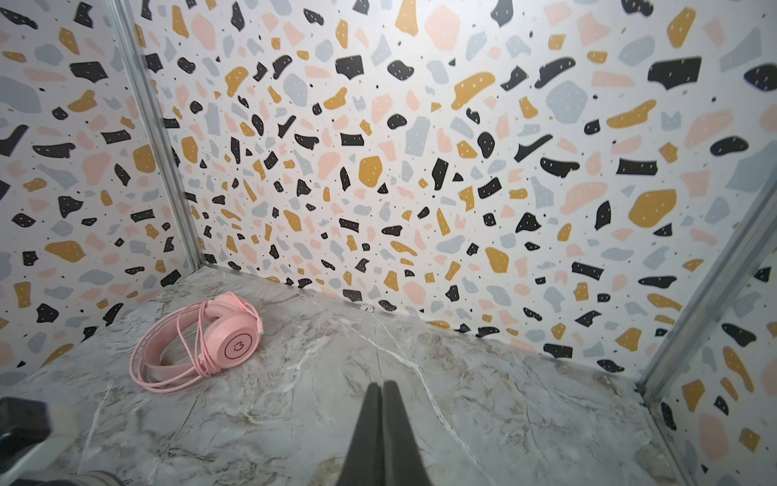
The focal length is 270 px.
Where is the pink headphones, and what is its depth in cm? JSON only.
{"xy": [228, 343], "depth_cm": 50.6}
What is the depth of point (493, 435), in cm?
45.2
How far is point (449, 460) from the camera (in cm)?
42.0
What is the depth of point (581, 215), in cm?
49.0
